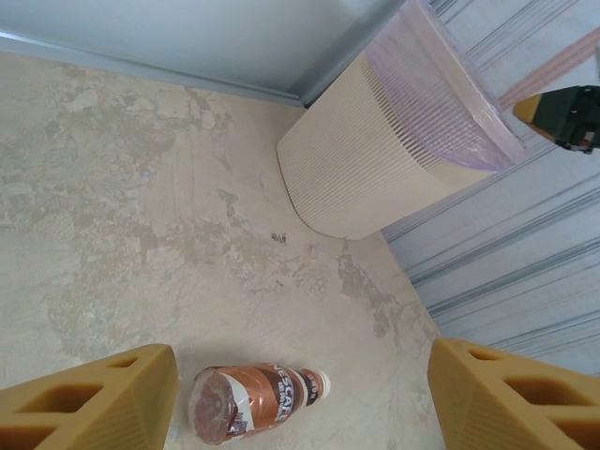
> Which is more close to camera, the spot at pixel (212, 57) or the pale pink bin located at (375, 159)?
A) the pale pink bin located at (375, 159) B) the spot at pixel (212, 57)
A
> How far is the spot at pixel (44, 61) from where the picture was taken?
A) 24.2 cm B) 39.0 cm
B
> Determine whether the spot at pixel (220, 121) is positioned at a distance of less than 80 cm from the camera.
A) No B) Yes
B
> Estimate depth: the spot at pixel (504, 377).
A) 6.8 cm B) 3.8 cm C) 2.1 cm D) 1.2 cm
A
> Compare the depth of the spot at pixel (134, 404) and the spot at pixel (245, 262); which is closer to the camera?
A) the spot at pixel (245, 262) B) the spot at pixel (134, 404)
B
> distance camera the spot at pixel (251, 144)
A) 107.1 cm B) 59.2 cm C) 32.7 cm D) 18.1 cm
B
